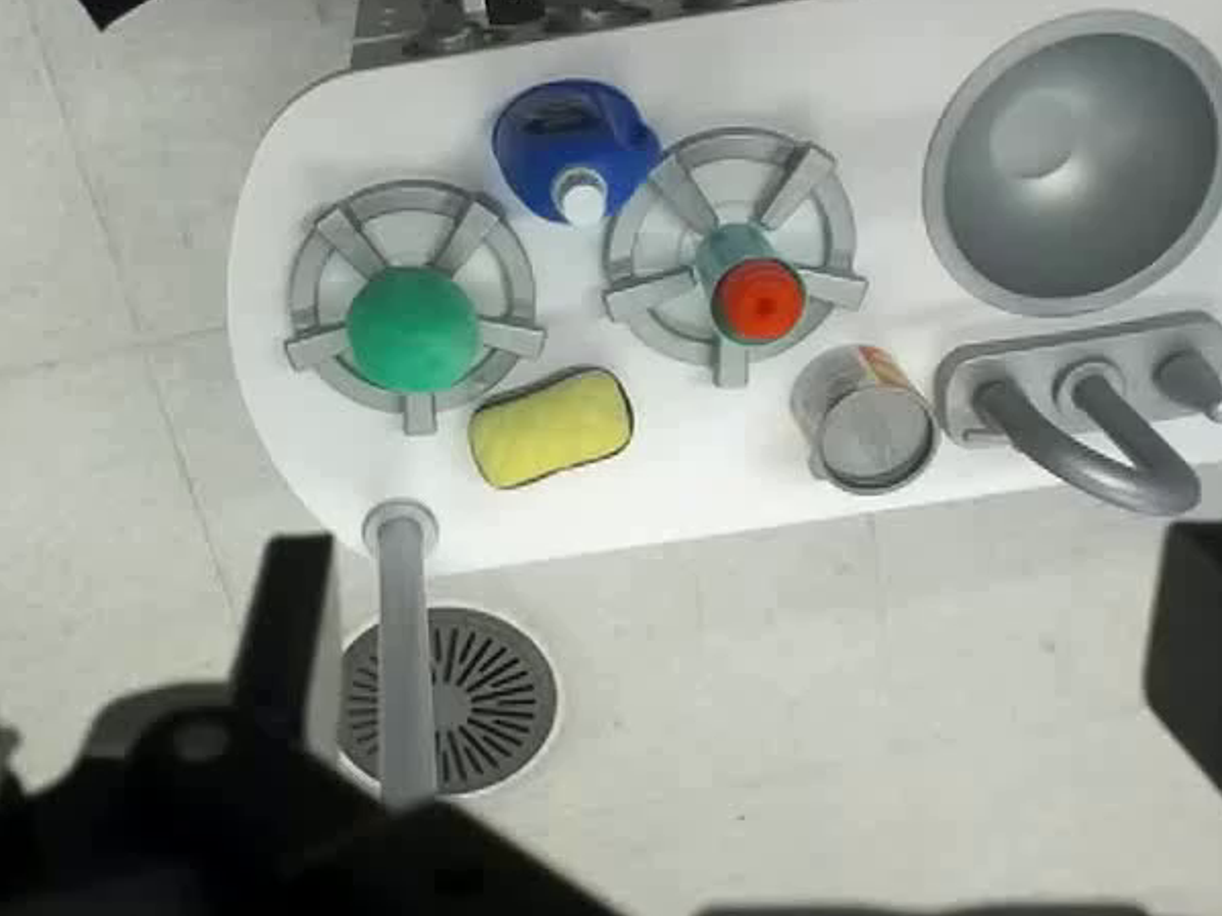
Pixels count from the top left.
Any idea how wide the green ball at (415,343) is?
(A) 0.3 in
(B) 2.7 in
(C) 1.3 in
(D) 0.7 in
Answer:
(B)
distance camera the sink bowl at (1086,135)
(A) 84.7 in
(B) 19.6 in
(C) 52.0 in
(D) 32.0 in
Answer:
(D)
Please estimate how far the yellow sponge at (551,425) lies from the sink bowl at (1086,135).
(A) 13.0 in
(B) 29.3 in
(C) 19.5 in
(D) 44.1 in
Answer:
(A)
